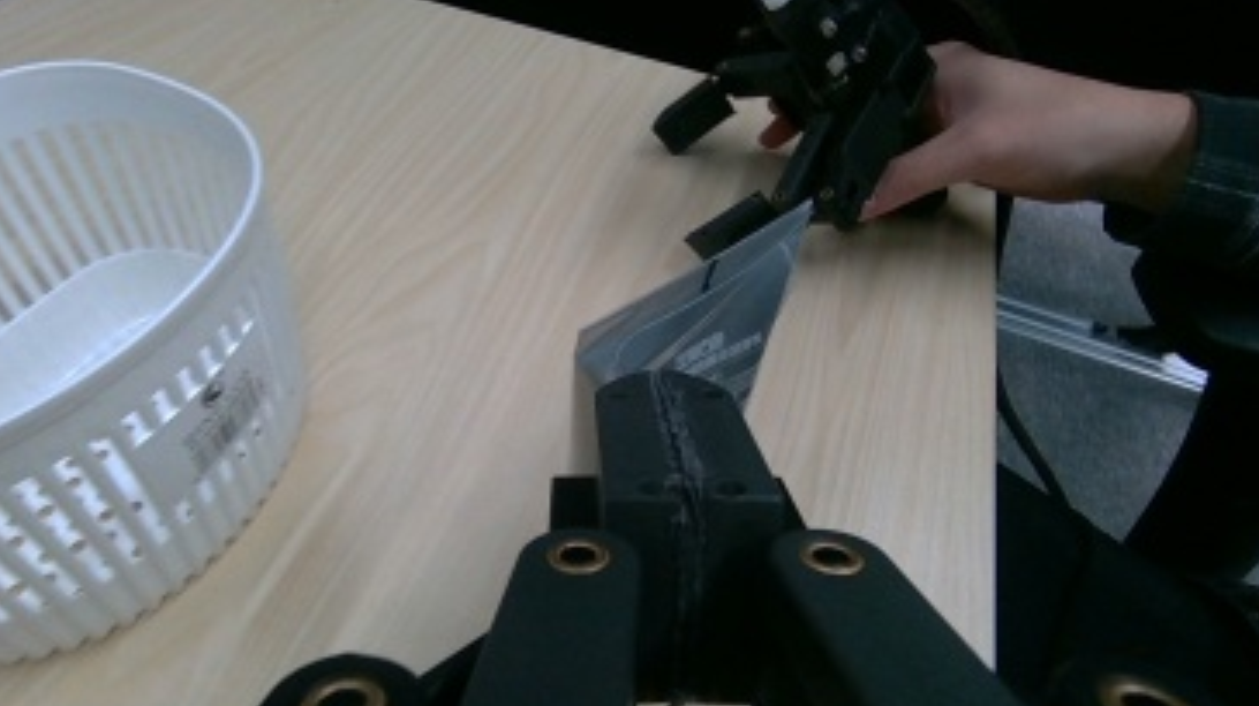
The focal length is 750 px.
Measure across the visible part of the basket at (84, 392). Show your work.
True size ≈ 17.5 cm
Edge pixels: (81, 64), (81, 641)
Apparent size = 641 − 64 = 577 px
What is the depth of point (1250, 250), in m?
0.319
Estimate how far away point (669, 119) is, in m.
0.400
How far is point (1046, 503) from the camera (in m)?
0.381
